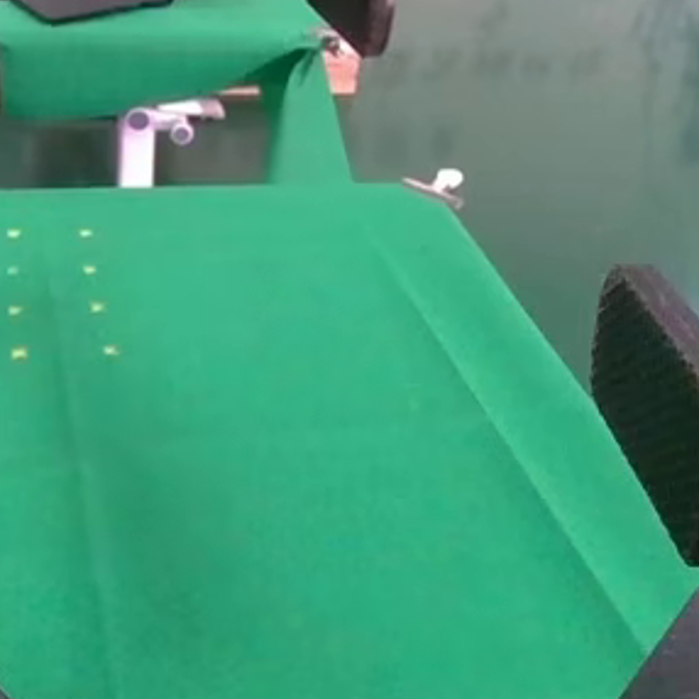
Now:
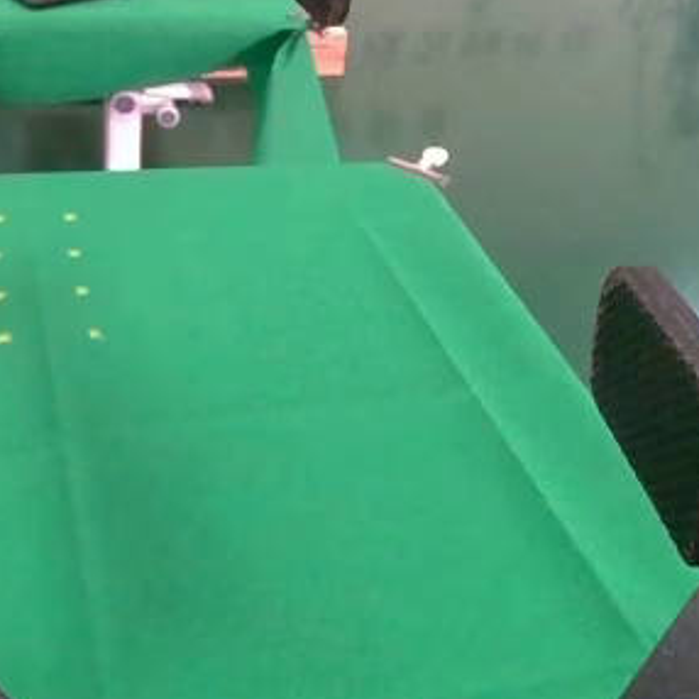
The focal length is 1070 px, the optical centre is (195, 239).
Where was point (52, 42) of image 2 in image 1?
[69, 58]
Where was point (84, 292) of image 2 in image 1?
[99, 308]
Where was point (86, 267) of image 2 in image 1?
[101, 283]
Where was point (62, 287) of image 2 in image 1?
[77, 303]
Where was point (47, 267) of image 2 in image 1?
[62, 283]
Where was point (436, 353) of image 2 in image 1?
[449, 374]
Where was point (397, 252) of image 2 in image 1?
[410, 273]
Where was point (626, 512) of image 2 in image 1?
[640, 537]
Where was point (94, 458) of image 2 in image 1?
[108, 474]
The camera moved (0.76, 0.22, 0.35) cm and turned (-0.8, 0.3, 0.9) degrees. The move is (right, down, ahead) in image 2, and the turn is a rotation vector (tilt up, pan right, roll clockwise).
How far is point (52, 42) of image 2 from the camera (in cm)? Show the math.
In image 1: (69, 58)
Lens distortion: small
With the camera's turn undone = (69, 58) rotated by (0.8, -0.3, -0.9) degrees = (60, 45)
Disparity in x = 60 − 52 = 8 px, too small to triangulate
Estimated depth ≈ 141.9 cm
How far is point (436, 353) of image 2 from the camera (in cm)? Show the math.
In image 1: (449, 374)
Lens distortion: small
With the camera's turn undone = (449, 374) rotated by (0.8, -0.3, -0.9) degrees = (445, 355)
Disparity in x = 445 − 436 = 9 px, too small to triangulate
Estimated depth ≈ 85.3 cm
